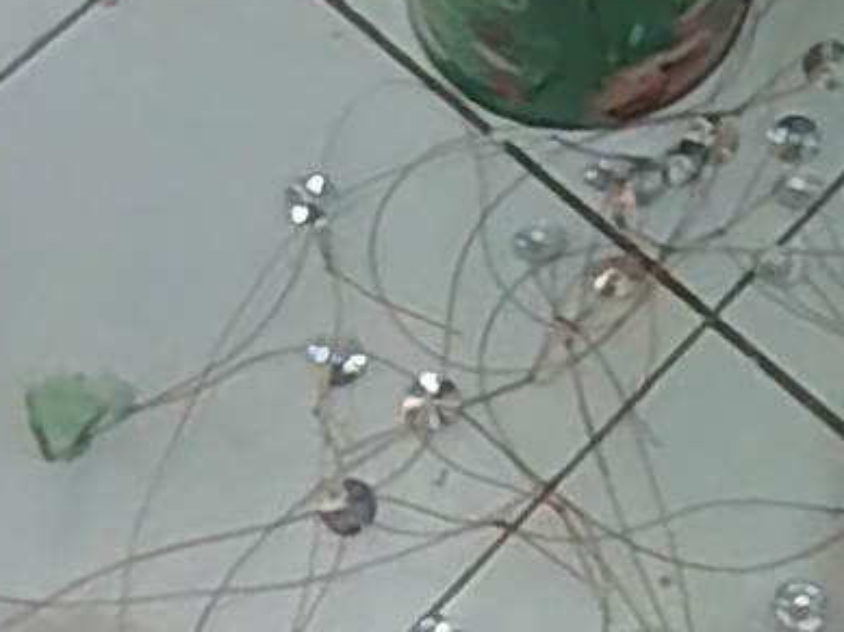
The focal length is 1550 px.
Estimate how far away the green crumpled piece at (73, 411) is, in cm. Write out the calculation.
Edge pixels: (24, 404), (136, 404)
Actual size ≈ 4.3 cm
Size in pixels = 136 - 24 = 112 px
Distance from the camera = focal length * actual size / size in pixels = 1550 * 4.3 / 112 = 59.5 cm
